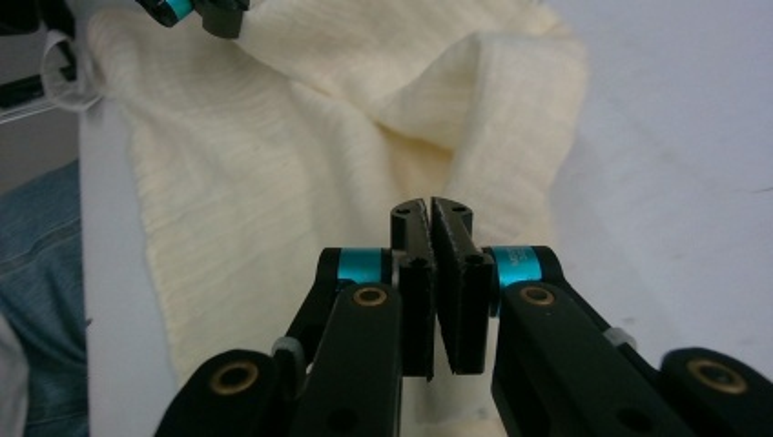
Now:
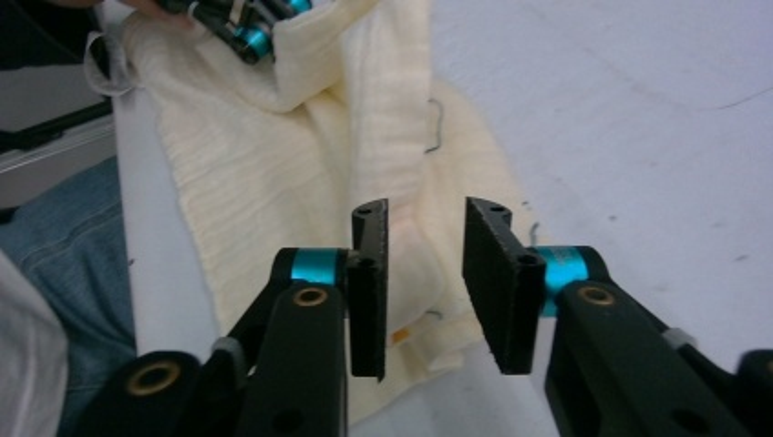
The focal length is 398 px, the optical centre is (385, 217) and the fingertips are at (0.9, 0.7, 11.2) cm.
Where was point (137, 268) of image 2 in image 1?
[94, 330]
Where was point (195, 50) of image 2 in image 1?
[171, 54]
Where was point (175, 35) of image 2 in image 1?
[148, 37]
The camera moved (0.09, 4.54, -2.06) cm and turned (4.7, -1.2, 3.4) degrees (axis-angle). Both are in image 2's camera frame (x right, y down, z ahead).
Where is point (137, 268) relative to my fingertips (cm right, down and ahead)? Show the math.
Same point in image 1: (94, 330)
Lens distortion: small
With the camera's turn undone = (94, 330) rotated by (-4.7, 1.2, -3.4) degrees = (107, 381)
Disparity in y = 381 - 268 = 113 px
Pixels from centre = 381 - 217 = 164 px
Depth = (focal length * move down - pixels from centre * move ahead) / disparity = (398 * 4.54 - 164 * (-2.06)) / 113 = (1806.92 - (-337.84)) / 113 = 2144.76 / 113 = 19.0 cm
Right of the camera ~ -12.0 cm
Down from the camera ~ 2.5 cm
From the fingertips = (right, down, depth) - fingertips = (-12.0, 2.5, 19.0) - (0.9, 0.7, 11.2) = (-12.9, 1.8, 7.8) cm
Would the fingertips close on that exact spot? no
